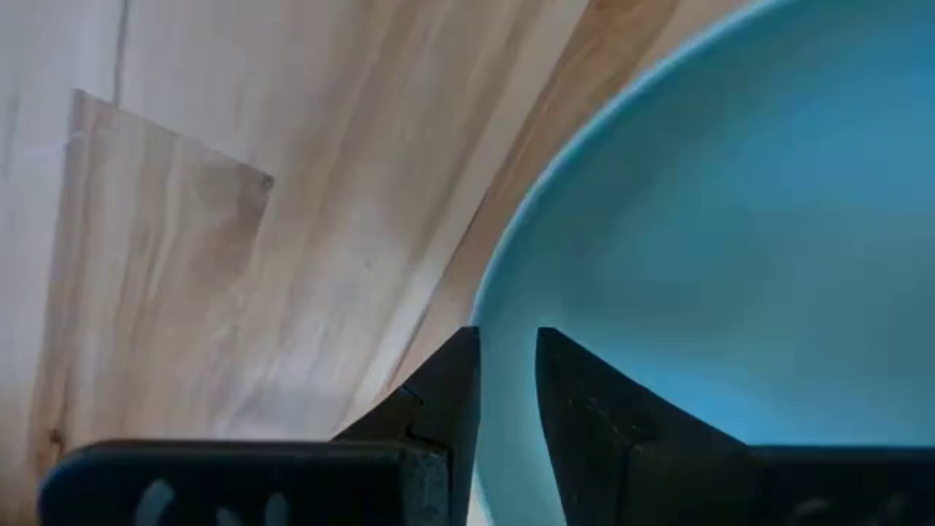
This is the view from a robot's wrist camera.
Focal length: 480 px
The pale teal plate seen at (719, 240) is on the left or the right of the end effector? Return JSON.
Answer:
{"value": "right"}
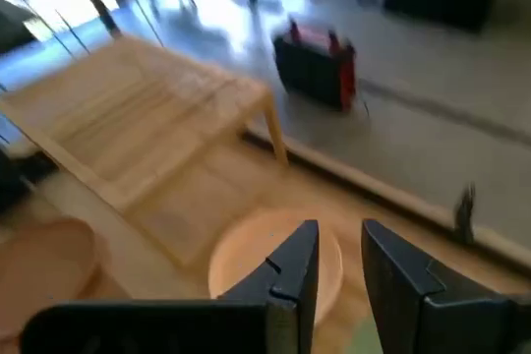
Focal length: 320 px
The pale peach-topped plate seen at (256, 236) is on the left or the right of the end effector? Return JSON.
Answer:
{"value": "left"}
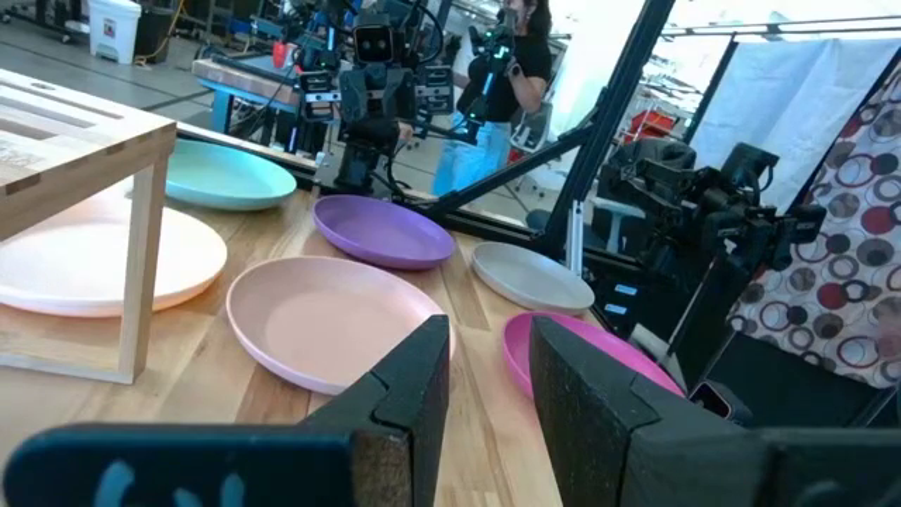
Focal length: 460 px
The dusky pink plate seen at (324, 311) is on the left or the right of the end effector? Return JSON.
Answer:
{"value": "left"}
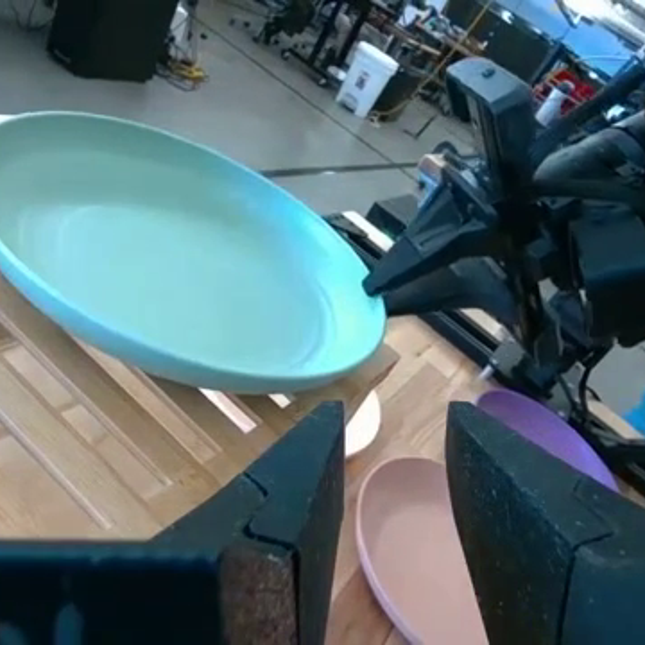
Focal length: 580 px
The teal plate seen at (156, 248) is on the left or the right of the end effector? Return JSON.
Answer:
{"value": "left"}
